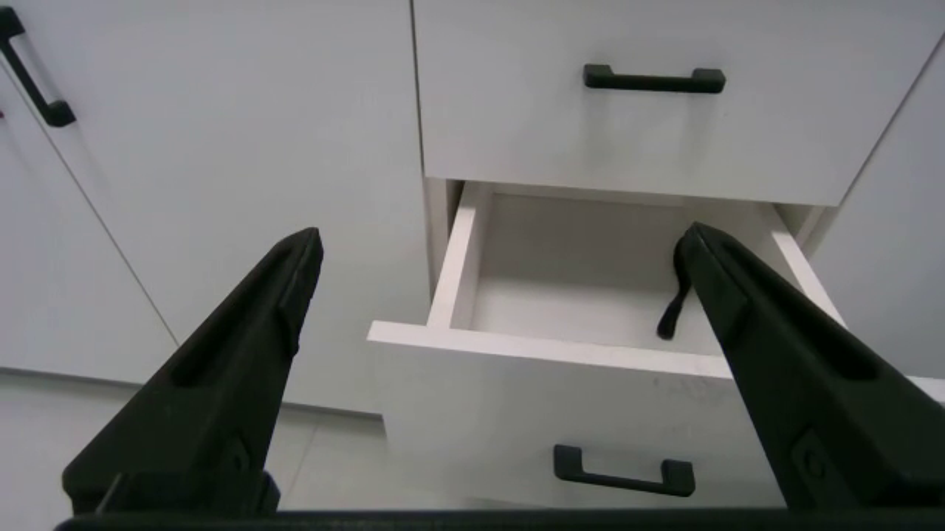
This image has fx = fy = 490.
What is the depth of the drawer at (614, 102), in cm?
37.1
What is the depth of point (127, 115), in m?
0.436
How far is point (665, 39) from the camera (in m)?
0.346
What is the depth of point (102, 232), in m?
0.534
